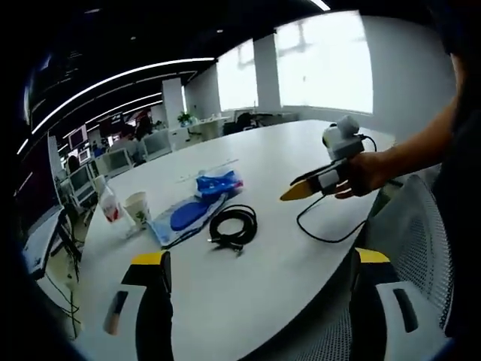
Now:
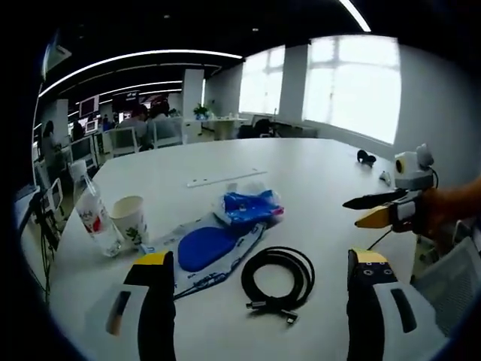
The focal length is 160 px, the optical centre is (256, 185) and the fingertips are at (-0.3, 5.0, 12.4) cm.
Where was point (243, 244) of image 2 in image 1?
[212, 209]
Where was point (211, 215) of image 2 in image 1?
[193, 196]
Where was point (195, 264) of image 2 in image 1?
[181, 225]
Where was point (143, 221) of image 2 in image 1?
[146, 206]
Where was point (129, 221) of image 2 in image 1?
[138, 207]
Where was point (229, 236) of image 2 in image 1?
[202, 205]
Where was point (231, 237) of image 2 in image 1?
[204, 205]
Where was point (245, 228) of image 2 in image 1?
[213, 198]
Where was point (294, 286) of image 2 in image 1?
[243, 228]
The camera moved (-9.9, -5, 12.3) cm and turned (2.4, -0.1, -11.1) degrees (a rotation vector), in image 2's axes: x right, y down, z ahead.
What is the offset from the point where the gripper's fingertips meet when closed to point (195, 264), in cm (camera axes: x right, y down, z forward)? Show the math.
In image 1: (181, 225)
Lens distortion: too large to triangulate
Depth ≈ 21.1 cm
Right of the camera ≈ -9.3 cm
Down from the camera ≈ 12.1 cm
From the fingertips = (right, down, depth) - fingertips = (-9.3, 12.1, 21.1) - (-0.3, 5.0, 12.4) = (-9.0, 7.1, 8.7) cm
Is that point where the fingertips would close? no
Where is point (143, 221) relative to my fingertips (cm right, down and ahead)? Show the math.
In image 1: (146, 206)
Lens distortion: too large to triangulate
Depth ≈ 22.1 cm
Right of the camera ≈ -19.6 cm
Down from the camera ≈ 6.2 cm
From the fingertips = (right, down, depth) - fingertips = (-19.6, 6.2, 22.1) - (-0.3, 5.0, 12.4) = (-19.3, 1.2, 9.7) cm
Is that point where the fingertips would close? no
